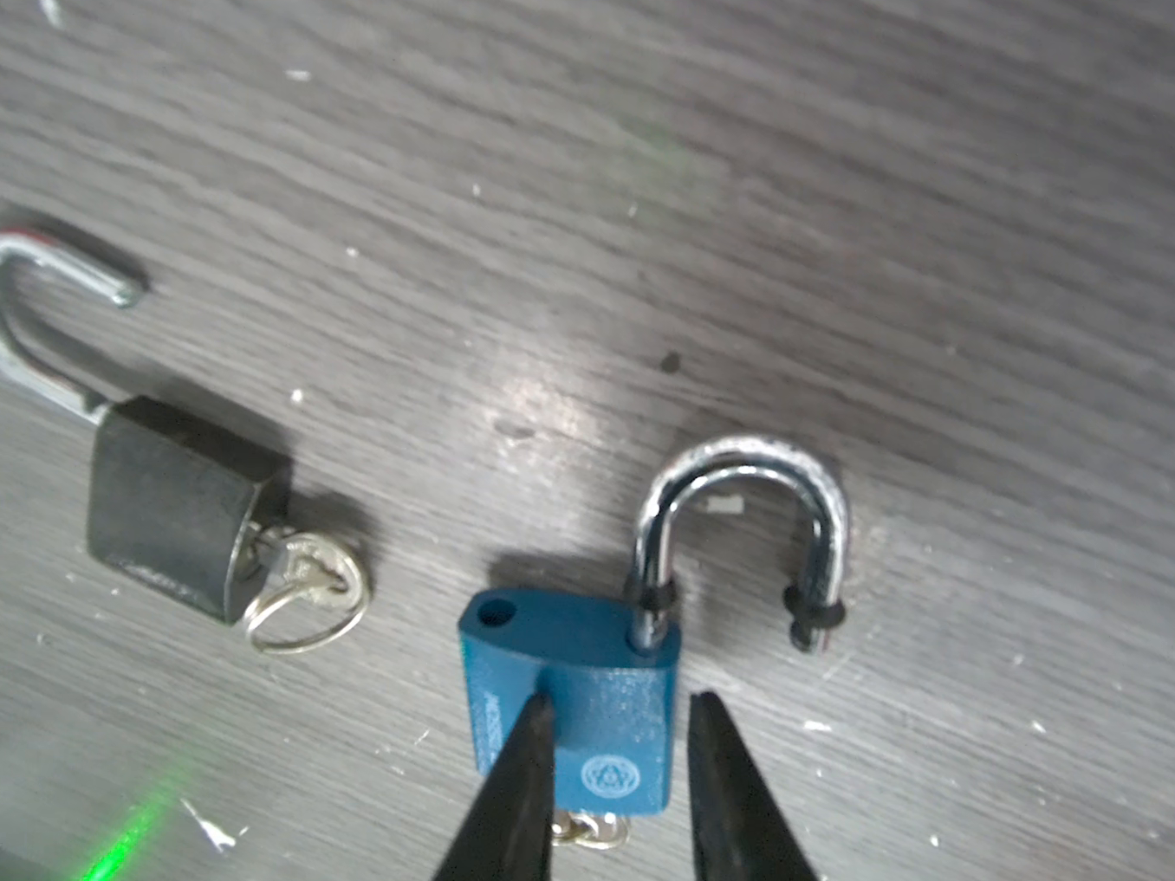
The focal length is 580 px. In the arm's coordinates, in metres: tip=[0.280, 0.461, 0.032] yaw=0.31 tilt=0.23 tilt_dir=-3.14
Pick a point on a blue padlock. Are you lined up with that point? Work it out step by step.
Blue padlock: pixel (592, 651)
Where the gripper would land: (624, 719)
Error right in the image ~ -0.006 m
Error up in the image ~ 0.009 m
Image right, in the arm's axes = (cos(yaw), sin(yaw)) = (cos(0.31), sin(0.31)) = (0.952, 0.305)
Image up, in the arm's axes = (-sin(yaw), cos(yaw)) = (-0.305, 0.952)
Move = error right * image right + error up * image up = -0.006 * (0.952, 0.305) + 0.009 * (-0.305, 0.952) = (-0.008, 0.007) m
New position = tip + move = (0.280, 0.461) + (-0.008, 0.007) = (0.272, 0.468) m
Length of the move = sqrt((-0.008)**2 + 0.007**2) = 0.011 m
Lined up (within 0.02 m)? 0.011 < 0.02, so yes
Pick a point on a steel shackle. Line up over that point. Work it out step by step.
Steel shackle: pixel (743, 456)
Where the gripper would land: (624, 719)
Error right in the image ~ 0.015 m
Error up in the image ~ 0.041 m
Image right, in the arm's axes = (cos(yaw), sin(yaw)) = (cos(0.31), sin(0.31)) = (0.952, 0.305)
Image up, in the arm's axes = (-sin(yaw), cos(yaw)) = (-0.305, 0.952)
Move = error right * image right + error up * image up = 0.015 * (0.952, 0.305) + 0.041 * (-0.305, 0.952) = (0.002, 0.044) m
New position = tip + move = (0.280, 0.461) + (0.002, 0.044) = (0.282, 0.505) m
Length of the move = sqrt(0.002**2 + 0.044**2) = 0.044 m
Lined up before moving (within 0.02 m)? 0.044 >= 0.02, so no
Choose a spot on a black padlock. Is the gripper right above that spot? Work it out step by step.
Black padlock: pixel (188, 506)
Where the gripper would land: (624, 719)
Error right in the image ~ -0.074 m
Error up in the image ~ 0.029 m
Image right, in the arm's axes = (cos(yaw), sin(yaw)) = (cos(0.31), sin(0.31)) = (0.952, 0.305)
Image up, in the arm's axes = (-sin(yaw), cos(yaw)) = (-0.305, 0.952)
Move = error right * image right + error up * image up = -0.074 * (0.952, 0.305) + 0.029 * (-0.305, 0.952) = (-0.079, 0.005) m
New position = tip + move = (0.280, 0.461) + (-0.079, 0.005) = (0.201, 0.466) m
Length of the move = sqrt((-0.079)**2 + 0.005**2) = 0.079 m
Lined up (within 0.02 m)? 0.079 >= 0.02, so no
